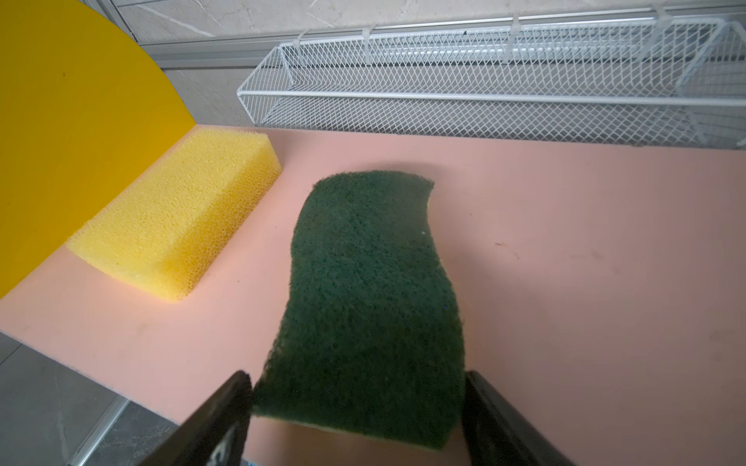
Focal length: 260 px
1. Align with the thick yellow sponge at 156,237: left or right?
Left
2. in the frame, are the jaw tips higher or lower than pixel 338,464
Higher
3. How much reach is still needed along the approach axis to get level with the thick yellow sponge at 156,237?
6.1 centimeters
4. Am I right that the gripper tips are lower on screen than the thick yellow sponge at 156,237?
Yes
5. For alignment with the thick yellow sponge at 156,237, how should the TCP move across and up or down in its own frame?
Left: 10.2 centimeters and up: 2.4 centimeters
